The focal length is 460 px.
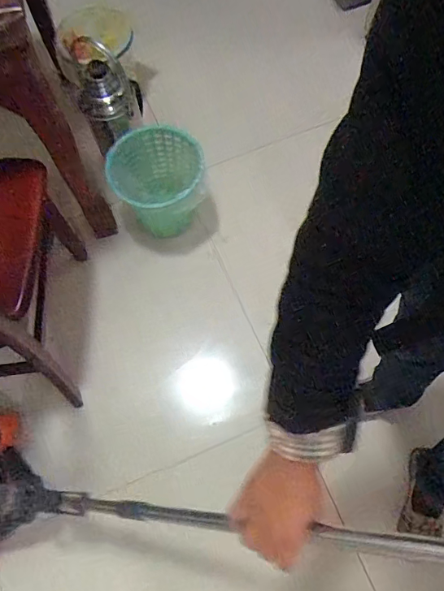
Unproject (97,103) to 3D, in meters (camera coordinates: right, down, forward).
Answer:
(-0.293, -0.451, 1.070)

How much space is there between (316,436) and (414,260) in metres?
0.18

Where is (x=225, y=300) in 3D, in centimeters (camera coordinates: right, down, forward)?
(1.1, 1.6, 135.1)

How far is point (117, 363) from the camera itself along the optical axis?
50.05 inches

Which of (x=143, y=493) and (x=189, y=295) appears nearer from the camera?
(x=143, y=493)

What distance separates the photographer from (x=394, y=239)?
36.8 centimetres

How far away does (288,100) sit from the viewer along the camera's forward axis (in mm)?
1353

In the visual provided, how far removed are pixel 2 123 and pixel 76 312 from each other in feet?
1.75

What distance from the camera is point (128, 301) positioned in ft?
4.26

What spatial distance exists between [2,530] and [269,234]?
100.5 centimetres

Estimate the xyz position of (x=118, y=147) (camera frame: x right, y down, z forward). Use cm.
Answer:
(-26.9, -38.4, 118.2)

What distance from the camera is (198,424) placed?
3.969 feet

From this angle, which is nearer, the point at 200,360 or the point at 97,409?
the point at 97,409

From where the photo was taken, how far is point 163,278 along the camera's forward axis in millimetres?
1312

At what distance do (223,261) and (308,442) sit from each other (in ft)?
3.05

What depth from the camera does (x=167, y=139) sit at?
1.22m

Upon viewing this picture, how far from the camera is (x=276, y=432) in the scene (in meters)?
0.42

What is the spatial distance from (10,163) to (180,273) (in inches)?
20.46

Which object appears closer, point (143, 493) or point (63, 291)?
point (143, 493)

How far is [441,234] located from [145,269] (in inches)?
40.16

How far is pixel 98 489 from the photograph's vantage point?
1.09m
